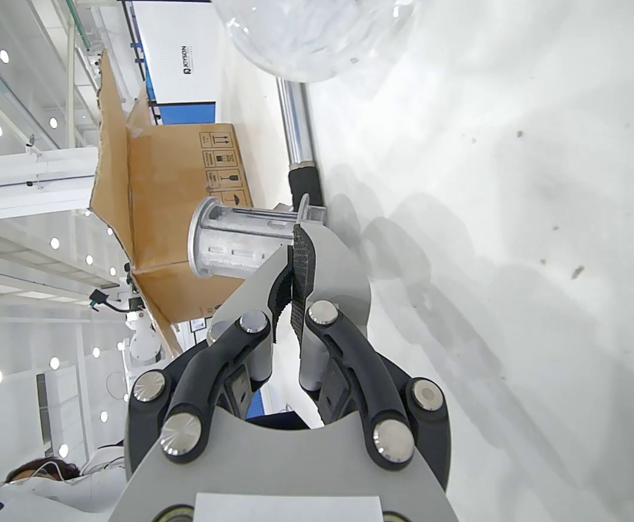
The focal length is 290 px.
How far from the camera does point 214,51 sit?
2973 millimetres

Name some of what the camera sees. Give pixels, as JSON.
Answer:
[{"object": "metal fitting", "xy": [239, 244]}]

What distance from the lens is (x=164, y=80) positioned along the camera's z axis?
3163mm

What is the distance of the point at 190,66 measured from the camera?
3.08m

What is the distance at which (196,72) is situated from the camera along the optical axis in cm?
318.2
